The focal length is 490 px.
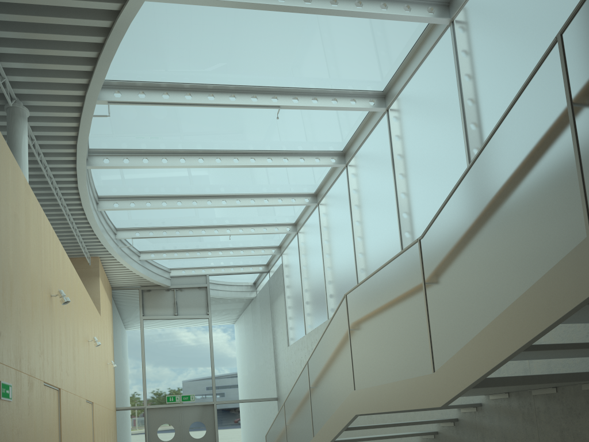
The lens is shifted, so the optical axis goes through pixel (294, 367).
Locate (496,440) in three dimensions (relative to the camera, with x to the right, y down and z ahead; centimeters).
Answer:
(216, 78, 523)

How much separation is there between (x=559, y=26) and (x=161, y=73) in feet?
14.8

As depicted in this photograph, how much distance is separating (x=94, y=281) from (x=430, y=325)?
31.9ft

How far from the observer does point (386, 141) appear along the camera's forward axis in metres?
7.44

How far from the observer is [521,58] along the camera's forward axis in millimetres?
4685

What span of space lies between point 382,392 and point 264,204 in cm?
714

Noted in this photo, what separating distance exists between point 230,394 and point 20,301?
1019 centimetres

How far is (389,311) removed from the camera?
414 centimetres

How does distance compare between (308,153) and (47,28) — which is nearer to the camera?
(47,28)

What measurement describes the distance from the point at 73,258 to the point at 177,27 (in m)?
6.99

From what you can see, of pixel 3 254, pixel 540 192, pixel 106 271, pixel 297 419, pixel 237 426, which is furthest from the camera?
pixel 237 426

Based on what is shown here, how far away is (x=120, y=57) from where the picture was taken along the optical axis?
230 inches

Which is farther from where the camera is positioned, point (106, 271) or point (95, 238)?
point (106, 271)

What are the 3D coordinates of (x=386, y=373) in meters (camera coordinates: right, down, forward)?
(0.80, 0.06, 4.24)

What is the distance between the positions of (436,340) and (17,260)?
3917mm

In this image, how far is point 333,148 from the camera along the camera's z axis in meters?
8.76

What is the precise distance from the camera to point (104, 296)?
1214cm

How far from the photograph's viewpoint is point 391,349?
413 centimetres

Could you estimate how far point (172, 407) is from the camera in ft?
46.9

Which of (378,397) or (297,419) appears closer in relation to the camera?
(378,397)

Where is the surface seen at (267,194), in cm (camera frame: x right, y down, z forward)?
(-56, -363, 1026)

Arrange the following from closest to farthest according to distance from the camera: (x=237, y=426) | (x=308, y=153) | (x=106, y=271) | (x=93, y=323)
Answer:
(x=308, y=153), (x=93, y=323), (x=106, y=271), (x=237, y=426)

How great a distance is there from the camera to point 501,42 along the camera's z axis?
194 inches
